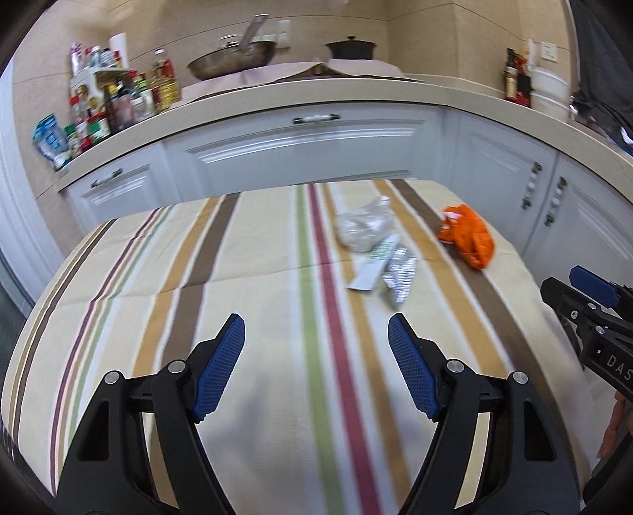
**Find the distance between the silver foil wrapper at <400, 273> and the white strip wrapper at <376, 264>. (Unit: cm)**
3.0cm

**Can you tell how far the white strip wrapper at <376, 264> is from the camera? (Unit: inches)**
9.1in

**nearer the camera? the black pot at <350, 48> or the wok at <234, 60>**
The wok

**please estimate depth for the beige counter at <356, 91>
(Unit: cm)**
50.7cm

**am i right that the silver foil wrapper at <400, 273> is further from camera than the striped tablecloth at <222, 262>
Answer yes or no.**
No

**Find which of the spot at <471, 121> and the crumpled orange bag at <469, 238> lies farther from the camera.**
The spot at <471, 121>

